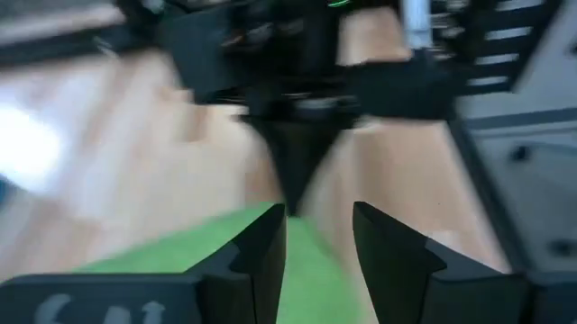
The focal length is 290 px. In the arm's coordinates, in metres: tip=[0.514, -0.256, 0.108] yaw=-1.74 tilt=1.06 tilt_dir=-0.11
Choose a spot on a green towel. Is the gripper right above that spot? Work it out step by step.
Green towel: pixel (319, 301)
Spot straight below the gripper: (326, 299)
Error right in the image ≈ -0.005 m
Error up in the image ≈ -0.002 m
Image right, in the arm's axes = (cos(yaw), sin(yaw)) = (cos(-1.74), sin(-1.74)) = (-0.168, -0.986)
Image up, in the arm's axes = (-sin(yaw), cos(yaw)) = (0.986, -0.168)
Move = error right × image right + error up × image up = -0.005 × (-0.168, -0.986) + (-0.002) × (0.986, -0.168) = (-0.001, 0.005) m
Target = tip + move = (0.514, -0.256) + (-0.001, 0.005) = (0.513, -0.251) m
Distance to move = √((-0.001)² + 0.005²) = 0.005 m
Lined up (within 0.02 m)? 0.005 < 0.02, so yes
